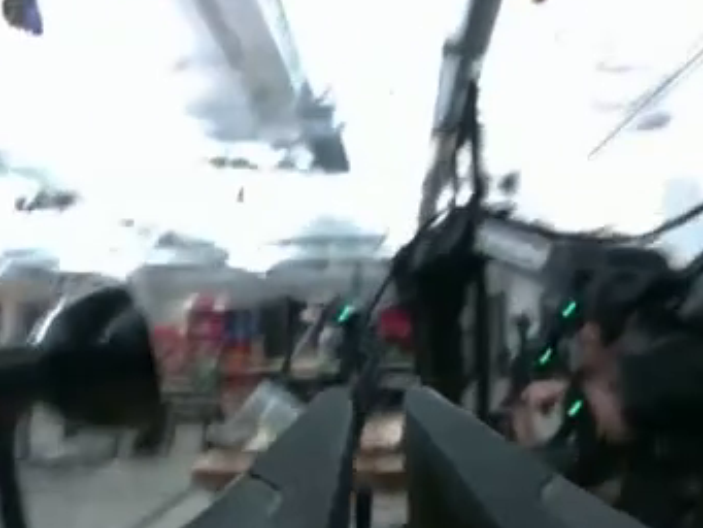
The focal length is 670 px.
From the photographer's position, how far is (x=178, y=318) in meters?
4.833

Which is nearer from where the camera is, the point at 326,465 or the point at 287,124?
the point at 326,465

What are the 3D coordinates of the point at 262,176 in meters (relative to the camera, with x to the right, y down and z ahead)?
(-0.643, -0.624, 4.853)

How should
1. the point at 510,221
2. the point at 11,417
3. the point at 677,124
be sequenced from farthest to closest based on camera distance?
1. the point at 677,124
2. the point at 510,221
3. the point at 11,417

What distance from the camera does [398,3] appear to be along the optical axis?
378.3 cm

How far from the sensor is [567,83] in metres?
3.892

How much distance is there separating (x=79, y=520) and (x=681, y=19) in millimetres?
4583

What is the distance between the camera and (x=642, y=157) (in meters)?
3.939

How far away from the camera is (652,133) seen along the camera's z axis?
390.4 cm

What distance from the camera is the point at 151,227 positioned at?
4.839 metres

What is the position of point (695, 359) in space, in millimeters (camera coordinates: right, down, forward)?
(216, 61, 422)

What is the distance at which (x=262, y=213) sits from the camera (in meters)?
4.870

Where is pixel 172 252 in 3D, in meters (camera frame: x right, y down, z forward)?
(-1.312, -0.078, 4.853)

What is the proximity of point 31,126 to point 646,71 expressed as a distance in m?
3.804

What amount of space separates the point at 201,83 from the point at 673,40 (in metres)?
2.846

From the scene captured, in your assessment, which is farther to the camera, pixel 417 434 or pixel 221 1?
pixel 221 1

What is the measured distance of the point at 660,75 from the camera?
380.6 centimetres

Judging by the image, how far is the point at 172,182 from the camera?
483.9 cm

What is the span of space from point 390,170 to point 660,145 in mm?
1889

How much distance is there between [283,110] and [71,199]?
1.648m

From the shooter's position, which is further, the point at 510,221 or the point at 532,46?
the point at 532,46

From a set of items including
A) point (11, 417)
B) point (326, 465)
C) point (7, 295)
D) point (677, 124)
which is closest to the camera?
point (326, 465)

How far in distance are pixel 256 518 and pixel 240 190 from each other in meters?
4.889
